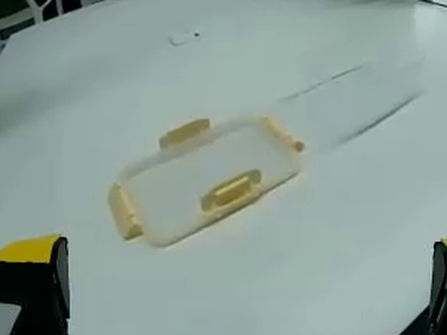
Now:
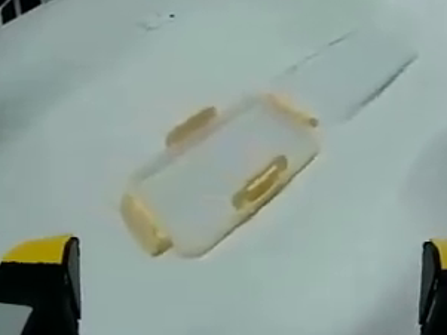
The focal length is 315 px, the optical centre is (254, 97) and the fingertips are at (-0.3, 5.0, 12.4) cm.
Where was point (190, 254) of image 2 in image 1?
[158, 243]
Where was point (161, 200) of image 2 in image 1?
[143, 194]
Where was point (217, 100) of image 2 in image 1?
[214, 115]
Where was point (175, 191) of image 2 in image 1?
[158, 188]
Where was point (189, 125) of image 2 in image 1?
[182, 131]
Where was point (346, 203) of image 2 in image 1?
[312, 223]
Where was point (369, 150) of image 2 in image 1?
[347, 178]
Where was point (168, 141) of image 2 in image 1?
[161, 143]
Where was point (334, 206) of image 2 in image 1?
[299, 224]
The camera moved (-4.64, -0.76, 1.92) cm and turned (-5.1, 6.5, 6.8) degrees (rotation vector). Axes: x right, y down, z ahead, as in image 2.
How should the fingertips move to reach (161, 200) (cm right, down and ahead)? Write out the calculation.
Same point in image 1: (143, 194)
Lens distortion: large, but it has little effect on this depth
Without the rotation = (143, 194) rotated by (5.1, -6.5, -6.8) degrees = (116, 182)
Disparity in x = 116 − 161 = -45 px
Pixels from centre = 116 − 254 = -138 px
Depth = (focal length × move right − pixels from centre × move ahead) ÷ disparity = (315 × (-4.64) − (-138) × 1.92) ÷ (-45) = (-1461.6 − (-264.96)) ÷ (-45) = -1196.64 ÷ (-45) = 26.6 cm
Right of the camera ≈ -8.5 cm
Down from the camera ≈ 9.3 cm
Offset = (right, down, depth) − fingertips = (-8.5, 9.3, 26.6) − (-0.3, 5.0, 12.4) = (-8.2, 4.3, 14.2) cm
Would closing now pinch that exact spot? no
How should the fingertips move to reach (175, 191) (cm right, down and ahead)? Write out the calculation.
Same point in image 1: (158, 188)
Lens distortion: small
Without the rotation = (158, 188) rotated by (5.1, -6.5, -6.8) degrees = (130, 174)
Disparity in x = 130 − 175 = -45 px
Pixels from centre = 130 − 254 = -124 px
Depth = (focal length × move right − pixels from centre × move ahead) ÷ disparity = (315 × (-4.64) − (-124) × 1.92) ÷ (-45) = (-1461.6 − (-238.08)) ÷ (-45) = -1223.52 ÷ (-45) = 27.2 cm
Right of the camera ≈ -7.1 cm
Down from the camera ≈ 8.5 cm
Offset = (right, down, depth) − fingertips = (-7.1, 8.5, 27.2) − (-0.3, 5.0, 12.4) = (-6.8, 3.5, 14.8) cm
Would closing now pinch that exact spot? no
